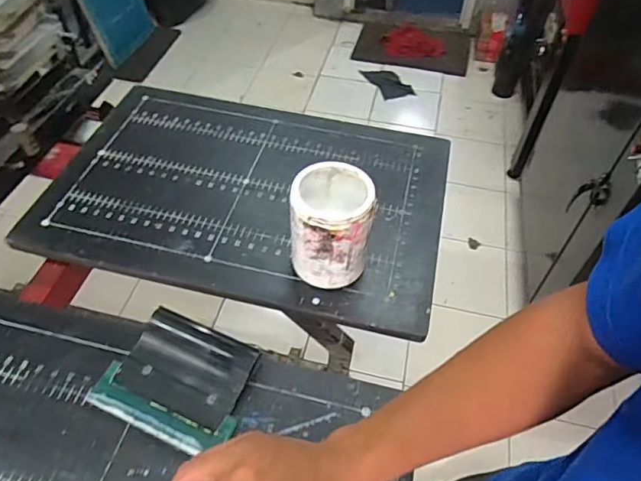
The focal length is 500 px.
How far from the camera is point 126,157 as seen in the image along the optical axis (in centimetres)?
84.5

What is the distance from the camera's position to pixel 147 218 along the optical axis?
0.75 meters

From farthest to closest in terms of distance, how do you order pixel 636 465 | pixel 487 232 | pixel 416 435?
pixel 487 232
pixel 416 435
pixel 636 465

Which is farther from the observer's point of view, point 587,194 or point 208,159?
point 587,194

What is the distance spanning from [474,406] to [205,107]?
74.1 cm

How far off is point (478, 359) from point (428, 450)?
80 millimetres

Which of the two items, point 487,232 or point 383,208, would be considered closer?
point 383,208

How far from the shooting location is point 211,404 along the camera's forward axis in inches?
21.71

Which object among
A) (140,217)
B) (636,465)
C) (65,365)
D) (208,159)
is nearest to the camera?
(636,465)

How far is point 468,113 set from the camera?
2555 millimetres

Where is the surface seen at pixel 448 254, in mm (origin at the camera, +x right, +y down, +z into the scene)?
(483, 52, 1905)

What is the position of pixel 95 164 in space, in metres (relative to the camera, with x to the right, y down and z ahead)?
(-0.371, -0.126, 0.825)

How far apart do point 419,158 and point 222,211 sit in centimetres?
34.9

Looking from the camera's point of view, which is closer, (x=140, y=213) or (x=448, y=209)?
(x=140, y=213)

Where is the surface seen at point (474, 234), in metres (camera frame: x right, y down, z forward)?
(0.606, -0.025, 1.987)

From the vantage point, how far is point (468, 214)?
2.06 metres

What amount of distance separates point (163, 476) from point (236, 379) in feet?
0.39

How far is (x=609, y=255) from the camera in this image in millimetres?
370

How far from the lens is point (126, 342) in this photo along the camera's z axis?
24.60 inches

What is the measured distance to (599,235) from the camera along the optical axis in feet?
4.05

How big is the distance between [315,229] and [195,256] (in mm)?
214

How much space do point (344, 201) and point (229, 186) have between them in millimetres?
225

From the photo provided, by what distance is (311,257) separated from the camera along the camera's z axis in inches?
24.56
